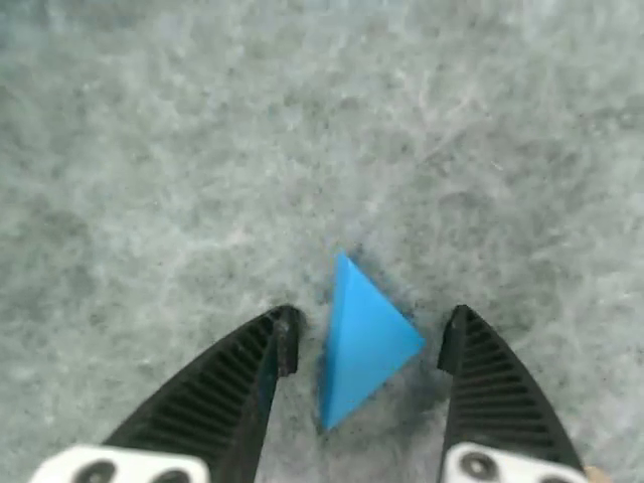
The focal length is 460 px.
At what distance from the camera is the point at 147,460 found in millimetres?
72

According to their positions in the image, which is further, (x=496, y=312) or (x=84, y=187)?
(x=496, y=312)

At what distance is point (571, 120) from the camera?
0.368ft

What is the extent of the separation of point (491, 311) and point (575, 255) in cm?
2.6

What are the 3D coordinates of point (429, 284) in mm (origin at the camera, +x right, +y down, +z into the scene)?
(29, 13, 120)

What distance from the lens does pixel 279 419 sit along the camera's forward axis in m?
0.13

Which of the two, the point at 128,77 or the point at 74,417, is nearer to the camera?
the point at 128,77

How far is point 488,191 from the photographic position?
11.5 cm

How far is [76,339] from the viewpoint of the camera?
4.44 inches

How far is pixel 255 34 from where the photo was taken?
99 mm

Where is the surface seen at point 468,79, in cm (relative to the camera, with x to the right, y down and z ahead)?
(3.5, -3.6, 10.7)

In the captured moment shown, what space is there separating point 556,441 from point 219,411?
6.0 cm

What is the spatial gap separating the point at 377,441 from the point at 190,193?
0.09 metres

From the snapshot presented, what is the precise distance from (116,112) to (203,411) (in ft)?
0.21

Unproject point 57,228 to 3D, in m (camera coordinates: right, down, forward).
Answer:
(-0.059, -0.002, 0.105)

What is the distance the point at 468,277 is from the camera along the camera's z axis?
12.1cm

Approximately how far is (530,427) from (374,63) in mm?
80

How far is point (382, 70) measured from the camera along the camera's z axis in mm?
104

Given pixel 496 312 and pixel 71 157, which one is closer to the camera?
pixel 71 157

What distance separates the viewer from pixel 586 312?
5.05 inches

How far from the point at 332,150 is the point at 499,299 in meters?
0.06
